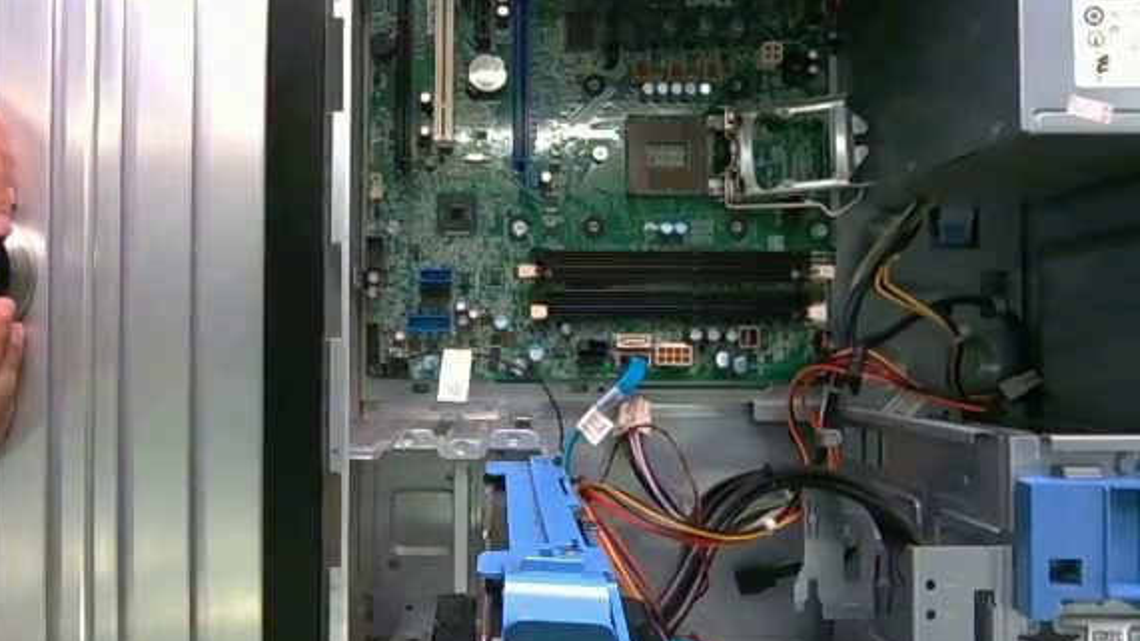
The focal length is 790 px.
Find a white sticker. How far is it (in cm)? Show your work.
Pixel: (454, 370)
Edges: (452, 400), (457, 350)
Span in pixels = √((457 - 452)² + (400 - 350)²) = 50 px
Actual span ≈ 2.3 cm
Distance from the camera = focal length × actual span / span in pixels = 790 × 2.3 / 50 = 36.3 cm
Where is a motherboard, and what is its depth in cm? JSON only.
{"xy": [562, 230], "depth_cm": 41.4}
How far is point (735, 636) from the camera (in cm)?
42.5
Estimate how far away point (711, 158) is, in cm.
41.4
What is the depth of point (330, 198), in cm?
26.2
